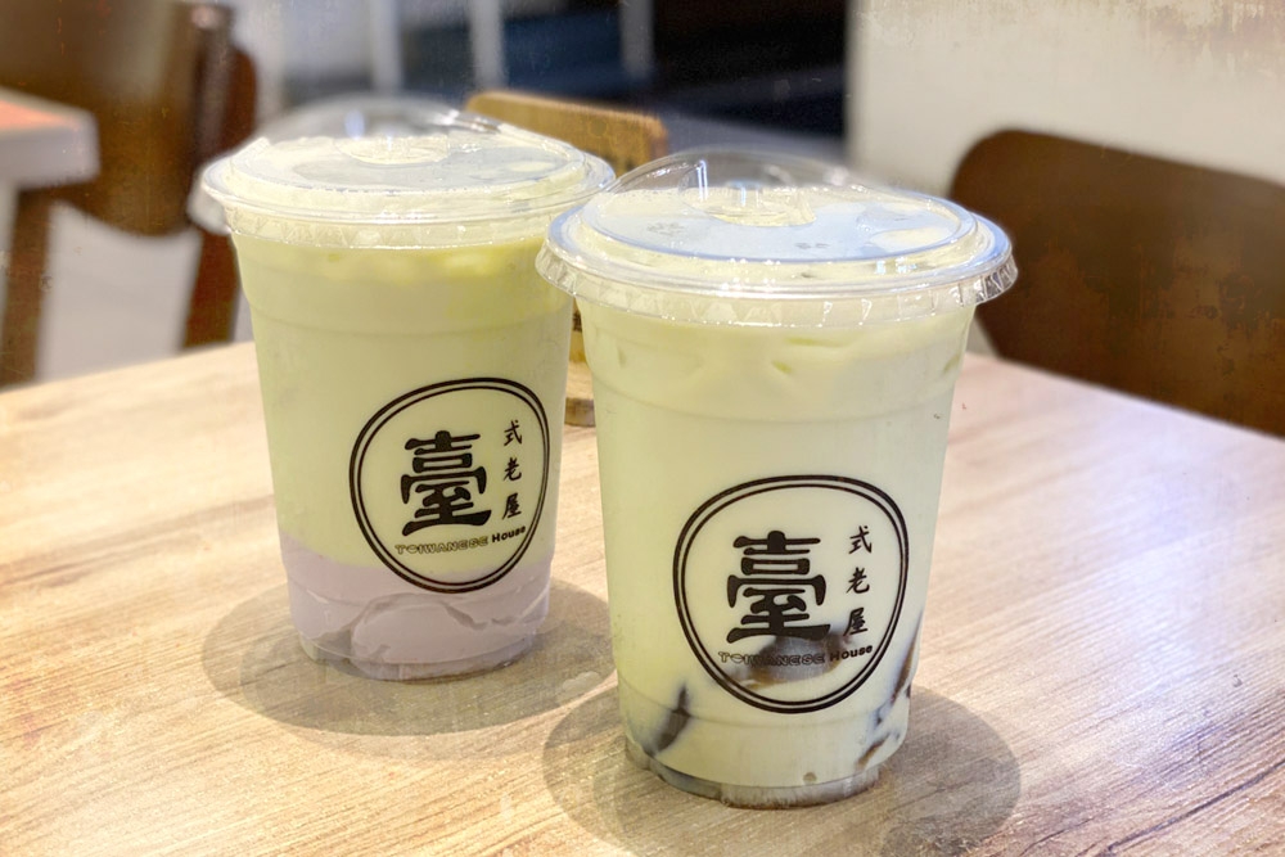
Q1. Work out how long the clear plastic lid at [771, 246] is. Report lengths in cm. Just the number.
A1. 9.9

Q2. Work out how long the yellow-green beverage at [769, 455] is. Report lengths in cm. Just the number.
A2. 13.9

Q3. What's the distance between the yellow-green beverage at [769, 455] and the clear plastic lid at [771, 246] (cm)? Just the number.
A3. 4.4

